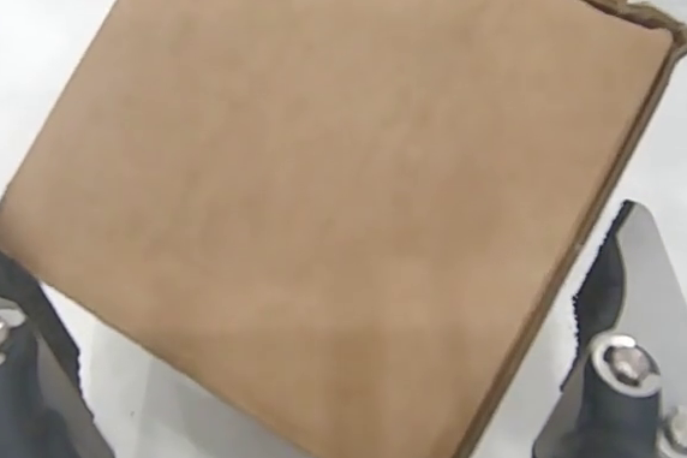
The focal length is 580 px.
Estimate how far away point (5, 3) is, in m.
0.235
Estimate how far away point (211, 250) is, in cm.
8.9
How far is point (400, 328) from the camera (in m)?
0.092
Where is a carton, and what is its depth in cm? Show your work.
Pixel: (356, 132)
Opposite edges: (98, 31), (565, 279)
Size in the image = sqrt((565 - 98)**2 + (279 - 31)**2) = 529 px
Physical size ~ 8.9 cm
Depth = focal length * physical size / size in the image = 580 * 8.9 / 529 = 9.8 cm
